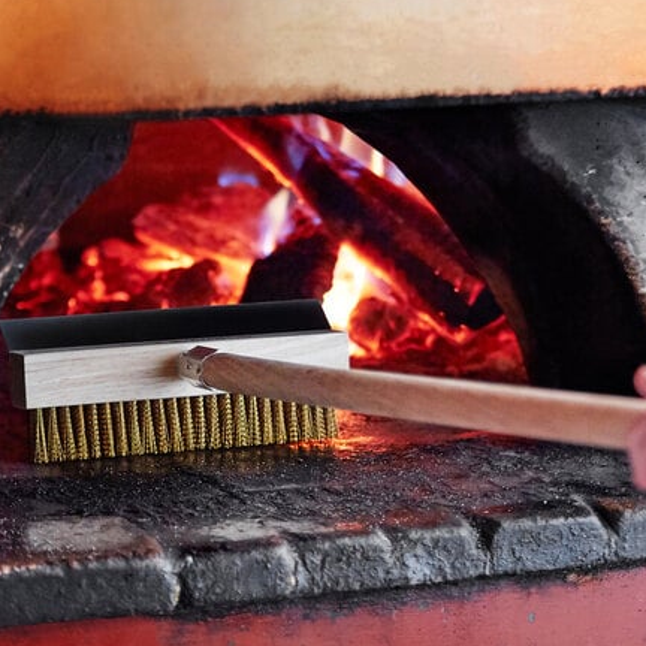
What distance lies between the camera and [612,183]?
63.0 inches

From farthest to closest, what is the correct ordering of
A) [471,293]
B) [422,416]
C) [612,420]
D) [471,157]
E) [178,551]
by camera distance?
[471,293] > [471,157] > [178,551] > [422,416] > [612,420]

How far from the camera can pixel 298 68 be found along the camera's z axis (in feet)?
4.63

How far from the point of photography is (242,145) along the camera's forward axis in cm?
232

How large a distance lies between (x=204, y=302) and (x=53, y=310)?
0.75 ft

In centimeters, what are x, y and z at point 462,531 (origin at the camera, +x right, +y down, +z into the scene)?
(13, 20, 140)

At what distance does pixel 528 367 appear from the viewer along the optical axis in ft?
6.42

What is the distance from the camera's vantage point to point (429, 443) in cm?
178

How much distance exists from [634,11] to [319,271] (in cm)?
85

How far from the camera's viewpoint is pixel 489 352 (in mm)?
2169

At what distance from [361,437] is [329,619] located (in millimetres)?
468

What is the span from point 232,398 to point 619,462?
0.45 m

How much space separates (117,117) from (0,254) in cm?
18

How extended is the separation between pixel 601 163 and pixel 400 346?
706 millimetres

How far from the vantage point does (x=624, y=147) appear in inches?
63.0

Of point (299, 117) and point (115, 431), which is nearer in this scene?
point (115, 431)

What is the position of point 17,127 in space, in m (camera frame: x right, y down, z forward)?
(-0.29, -0.18, 1.42)

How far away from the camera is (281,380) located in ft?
4.49

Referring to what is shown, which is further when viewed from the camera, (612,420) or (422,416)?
(422,416)

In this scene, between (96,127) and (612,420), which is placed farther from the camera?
(96,127)

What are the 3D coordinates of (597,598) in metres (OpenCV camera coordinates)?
(0.27, 0.27, 1.45)

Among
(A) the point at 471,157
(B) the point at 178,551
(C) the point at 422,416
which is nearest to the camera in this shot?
(C) the point at 422,416

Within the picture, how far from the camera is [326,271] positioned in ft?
7.41
